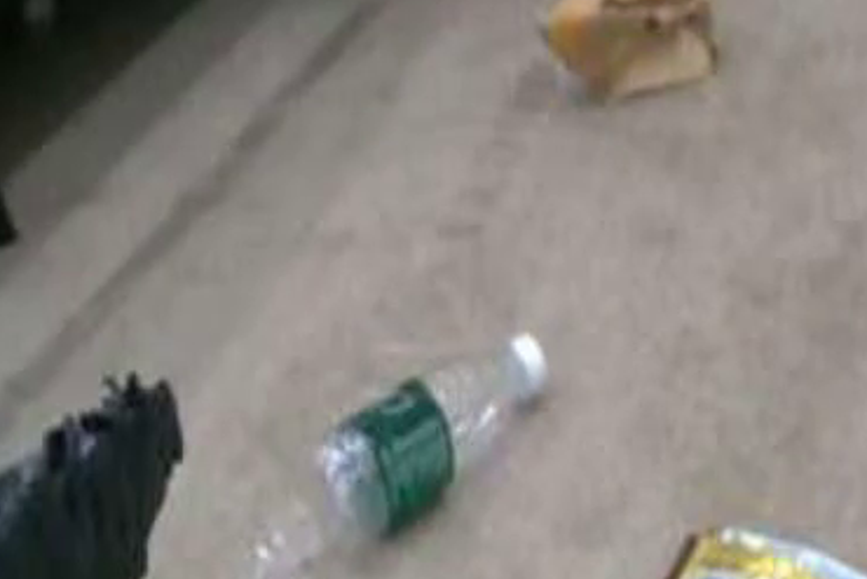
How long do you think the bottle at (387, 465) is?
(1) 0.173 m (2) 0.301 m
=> (1) 0.173 m
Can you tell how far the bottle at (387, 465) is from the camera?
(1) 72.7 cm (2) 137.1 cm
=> (1) 72.7 cm
